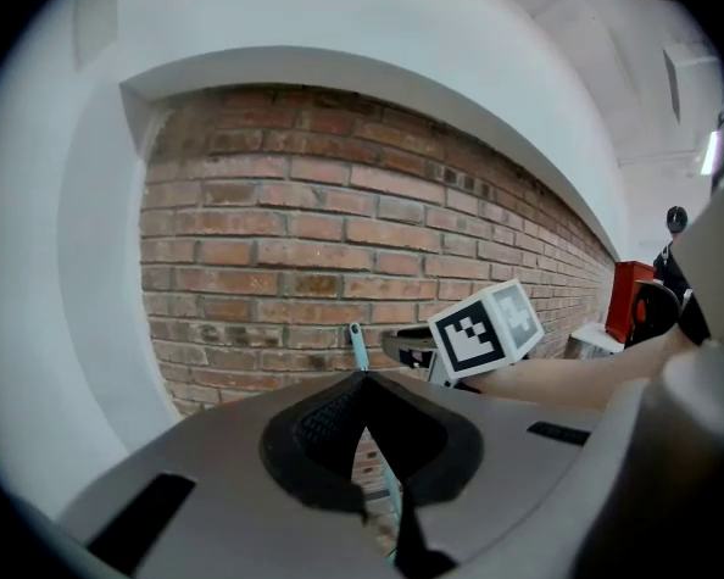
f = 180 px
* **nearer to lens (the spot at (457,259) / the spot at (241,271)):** the spot at (241,271)
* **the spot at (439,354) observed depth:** 17.5 centimeters
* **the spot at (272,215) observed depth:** 32.1 centimeters
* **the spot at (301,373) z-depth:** 39.6 centimeters
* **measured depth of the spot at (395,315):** 42.4 centimeters
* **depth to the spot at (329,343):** 39.7 centimeters
